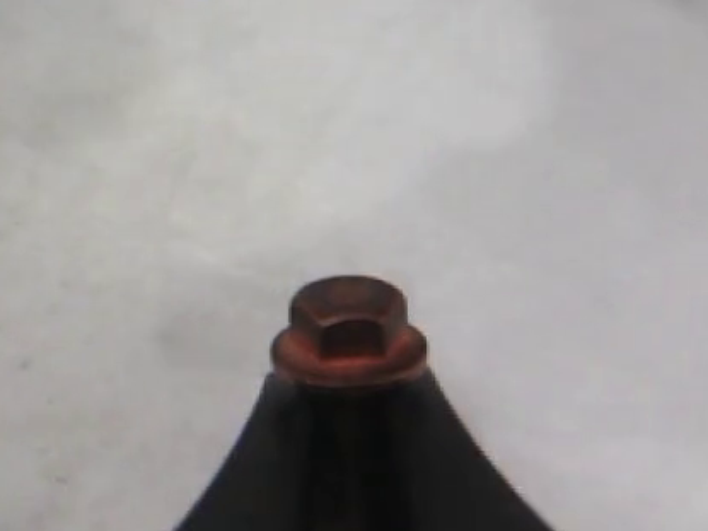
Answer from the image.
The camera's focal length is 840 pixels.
| the copper bolt seen at <350, 332> depth (from camera) | 10 centimetres |
| spatial distance point <667, 420> to the copper bolt seen at <350, 332> | 12 centimetres |
| straight-line distance point <524, 504> to point <683, 362> | 12 centimetres |
| further back: point <601, 507> or point <524, 504> | point <601, 507> |
| point <683, 362> distance from lens | 19 centimetres |
| more remote of point <667, 420> and point <202, 86> | point <667, 420> |
| Euclidean point <418, 173>–point <601, 507> | 9 centimetres |
